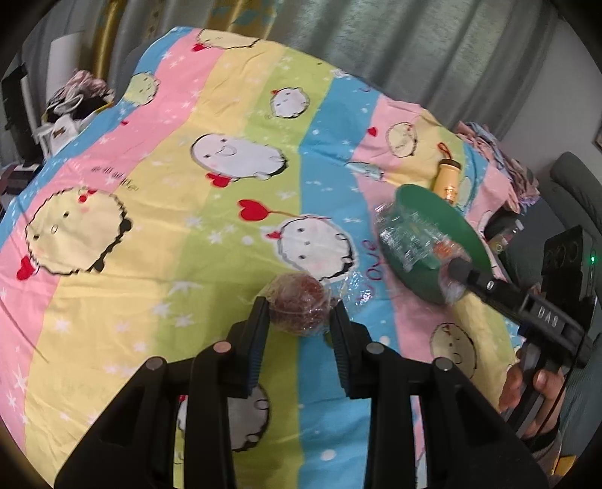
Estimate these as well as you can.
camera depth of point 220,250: 8.9 inches
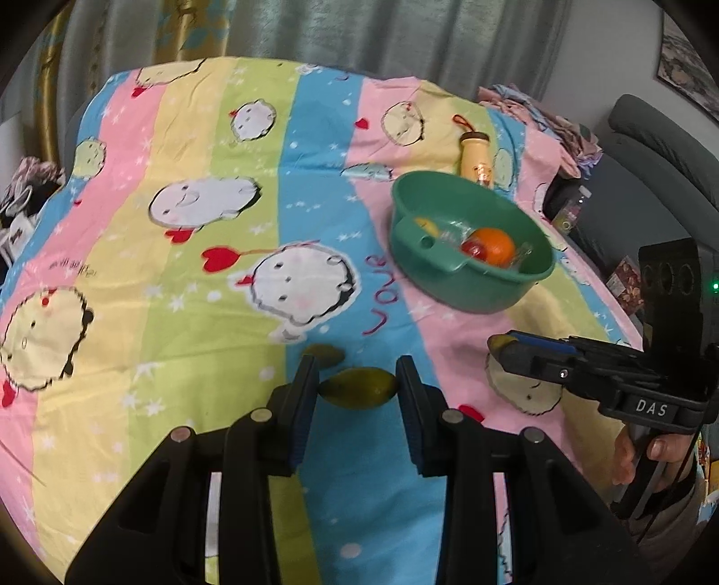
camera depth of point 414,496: 5.5 inches
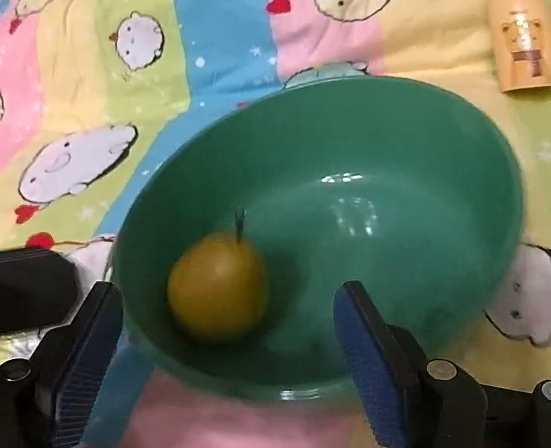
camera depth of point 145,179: 15.1 inches
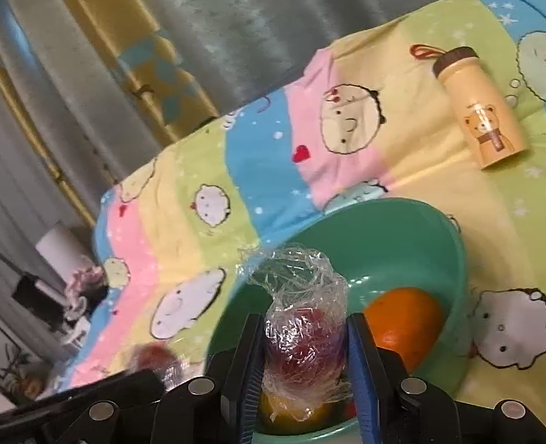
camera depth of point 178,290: 22.7 inches
